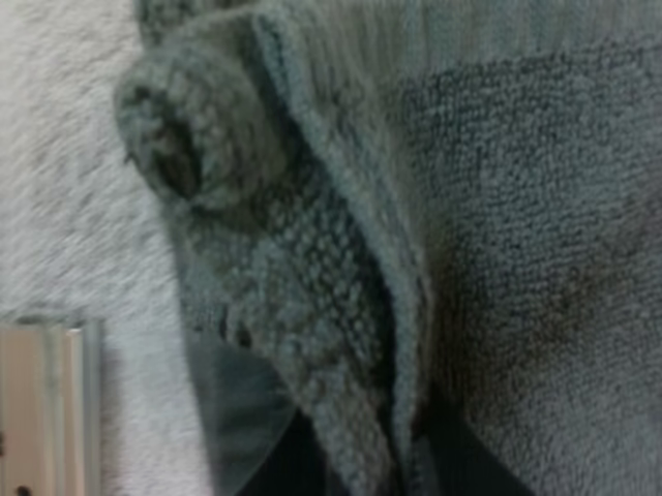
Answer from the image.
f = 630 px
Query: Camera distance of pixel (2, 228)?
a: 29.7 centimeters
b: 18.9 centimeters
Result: b: 18.9 centimeters
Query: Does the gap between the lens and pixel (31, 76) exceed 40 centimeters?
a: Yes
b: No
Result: b: No
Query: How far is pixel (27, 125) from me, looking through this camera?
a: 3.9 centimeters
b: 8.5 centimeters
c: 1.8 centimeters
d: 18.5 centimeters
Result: d: 18.5 centimeters
